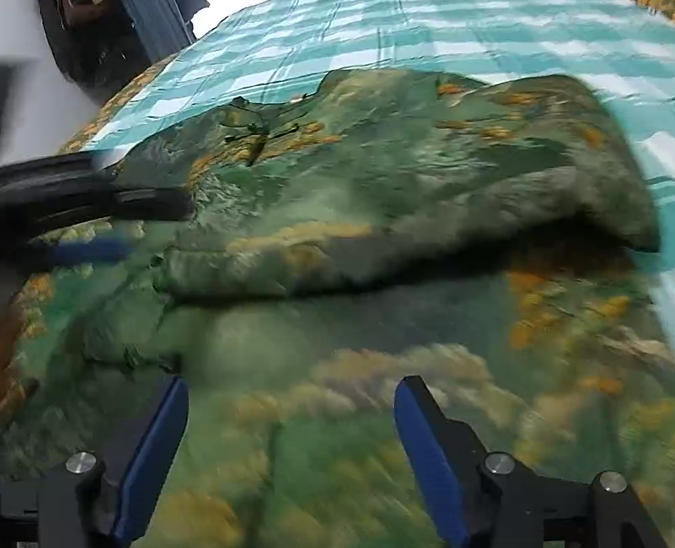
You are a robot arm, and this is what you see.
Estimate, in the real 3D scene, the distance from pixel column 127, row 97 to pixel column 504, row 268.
approximately 95.9 cm
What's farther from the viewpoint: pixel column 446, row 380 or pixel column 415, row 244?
pixel column 415, row 244
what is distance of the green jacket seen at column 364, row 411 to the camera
approximately 16.1 cm
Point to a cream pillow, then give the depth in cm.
I can't tell, because I don't see any cream pillow.
